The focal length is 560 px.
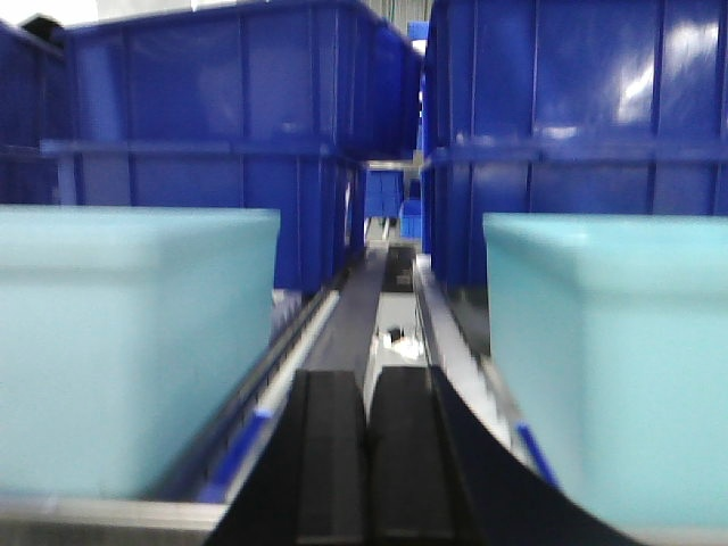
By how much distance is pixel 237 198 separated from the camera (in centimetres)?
64.4

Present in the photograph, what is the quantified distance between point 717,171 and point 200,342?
1.743ft

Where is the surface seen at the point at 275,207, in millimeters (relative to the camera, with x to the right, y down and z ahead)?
(-99, -53, 637)

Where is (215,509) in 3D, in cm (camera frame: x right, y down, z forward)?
(-6.1, 10.6, 23.6)

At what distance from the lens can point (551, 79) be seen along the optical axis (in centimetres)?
58.7

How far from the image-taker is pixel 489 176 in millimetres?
628

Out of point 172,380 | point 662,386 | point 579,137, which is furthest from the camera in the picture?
point 579,137

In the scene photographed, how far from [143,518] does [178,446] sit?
4.3 cm

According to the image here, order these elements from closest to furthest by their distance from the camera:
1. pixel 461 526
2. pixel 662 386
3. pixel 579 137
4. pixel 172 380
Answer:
pixel 461 526 → pixel 662 386 → pixel 172 380 → pixel 579 137

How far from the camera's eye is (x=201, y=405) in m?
0.299

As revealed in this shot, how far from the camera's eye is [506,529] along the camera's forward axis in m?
0.065

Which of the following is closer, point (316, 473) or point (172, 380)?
point (316, 473)

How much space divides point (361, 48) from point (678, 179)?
0.382m

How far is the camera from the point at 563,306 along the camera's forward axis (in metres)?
0.238

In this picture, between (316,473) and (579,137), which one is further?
(579,137)

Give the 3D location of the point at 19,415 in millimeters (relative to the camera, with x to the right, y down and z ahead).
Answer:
(-144, 68, 239)

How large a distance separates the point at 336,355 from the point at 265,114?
13.56 inches

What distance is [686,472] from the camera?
0.222m

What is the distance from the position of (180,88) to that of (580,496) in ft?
2.009

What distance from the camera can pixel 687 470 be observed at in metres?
0.221

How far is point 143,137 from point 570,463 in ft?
2.033

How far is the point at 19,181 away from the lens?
0.787 meters

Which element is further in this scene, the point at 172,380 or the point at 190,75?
the point at 190,75
